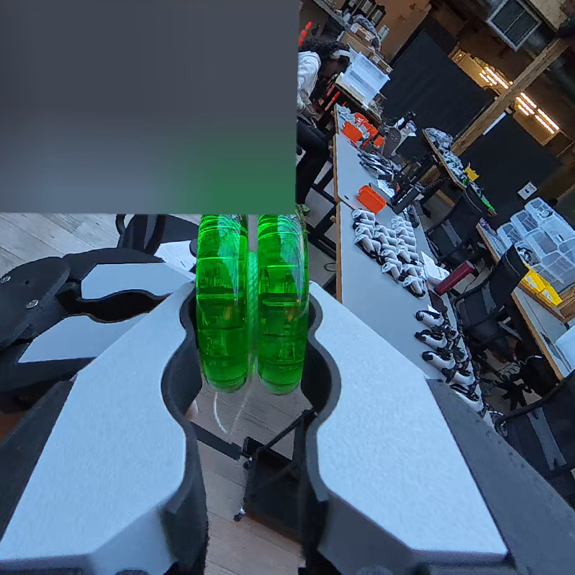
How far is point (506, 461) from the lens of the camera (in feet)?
0.252

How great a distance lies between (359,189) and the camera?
2.891m

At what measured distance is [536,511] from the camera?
0.226 ft

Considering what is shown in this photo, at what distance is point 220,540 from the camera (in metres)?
1.592

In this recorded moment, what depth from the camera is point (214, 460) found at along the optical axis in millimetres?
1817

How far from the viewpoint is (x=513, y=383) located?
4.036 m

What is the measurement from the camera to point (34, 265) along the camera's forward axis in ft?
0.766
